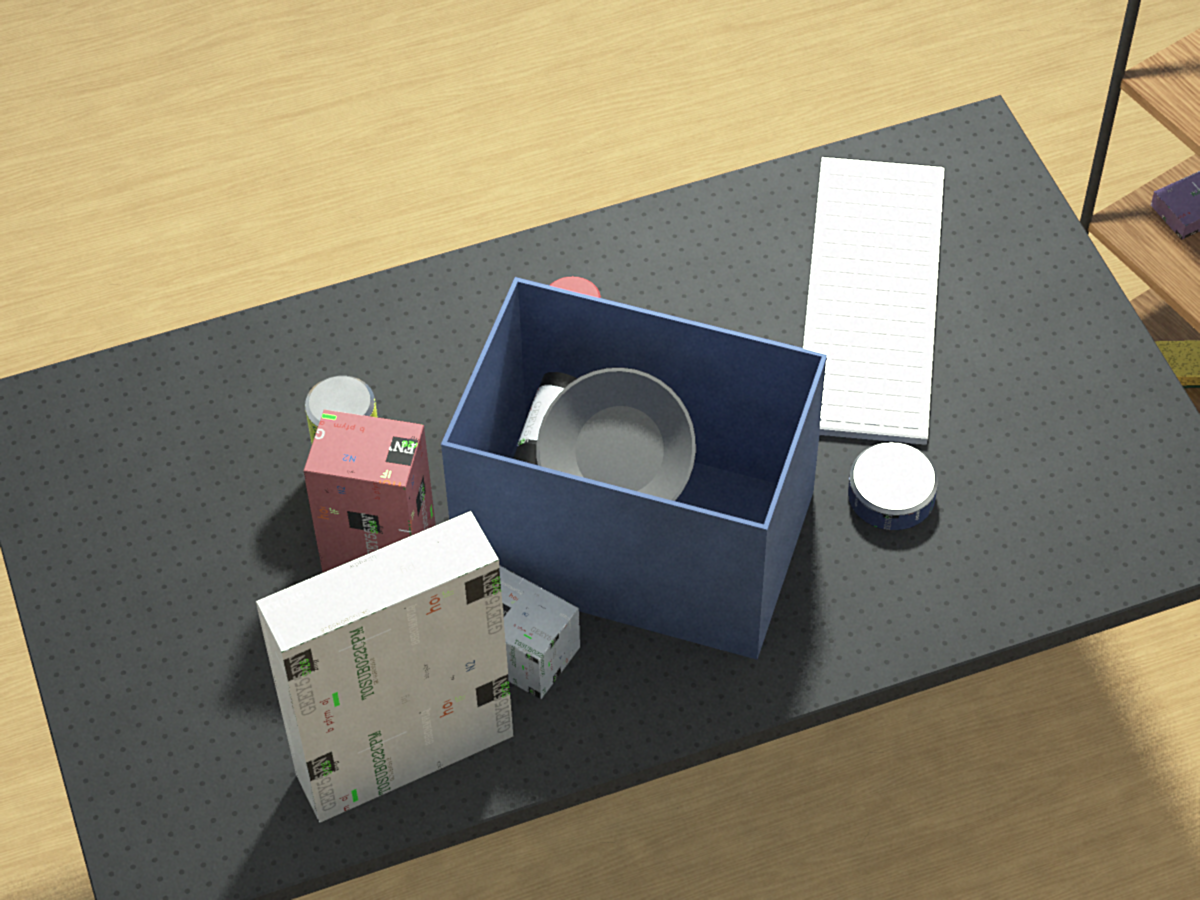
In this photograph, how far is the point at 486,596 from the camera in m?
2.105

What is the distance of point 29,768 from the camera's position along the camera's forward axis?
10.415 feet

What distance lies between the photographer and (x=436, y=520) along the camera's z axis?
8.049ft

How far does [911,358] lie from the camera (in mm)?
2539

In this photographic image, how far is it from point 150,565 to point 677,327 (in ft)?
1.842

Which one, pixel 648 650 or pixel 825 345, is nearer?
pixel 648 650

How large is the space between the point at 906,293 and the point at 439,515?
53.8 cm

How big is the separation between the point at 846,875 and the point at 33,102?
1.739m

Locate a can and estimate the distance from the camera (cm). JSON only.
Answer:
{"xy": [892, 486], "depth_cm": 242.7}

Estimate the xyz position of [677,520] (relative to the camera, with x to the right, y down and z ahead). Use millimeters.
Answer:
(68, 62, 2212)

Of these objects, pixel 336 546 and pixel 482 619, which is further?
pixel 336 546

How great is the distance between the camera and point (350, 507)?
2.311 m

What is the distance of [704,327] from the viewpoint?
7.572ft

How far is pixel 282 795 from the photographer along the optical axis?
2.282m

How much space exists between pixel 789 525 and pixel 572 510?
8.57 inches

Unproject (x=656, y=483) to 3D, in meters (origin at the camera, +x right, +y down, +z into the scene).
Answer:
(0.052, 0.031, 2.320)

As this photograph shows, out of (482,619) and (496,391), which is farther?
(496,391)

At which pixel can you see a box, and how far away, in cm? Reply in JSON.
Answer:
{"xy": [366, 485], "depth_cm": 227.5}

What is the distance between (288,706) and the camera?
6.986 ft
